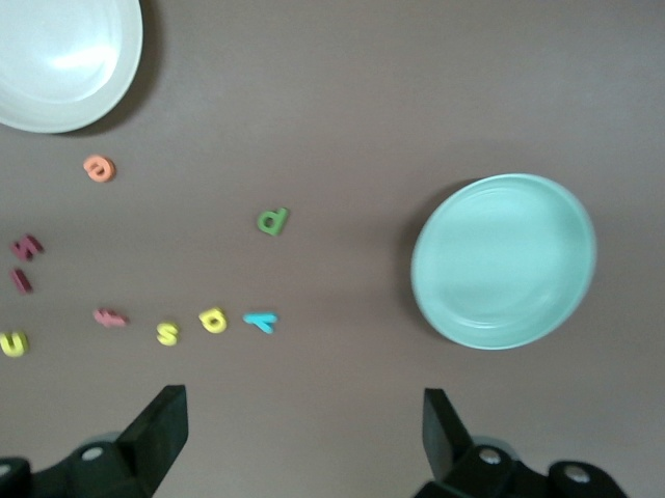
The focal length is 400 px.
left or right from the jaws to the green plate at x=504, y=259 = right
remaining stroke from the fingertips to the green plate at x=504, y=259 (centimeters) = 29
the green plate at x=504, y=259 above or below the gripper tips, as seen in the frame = above
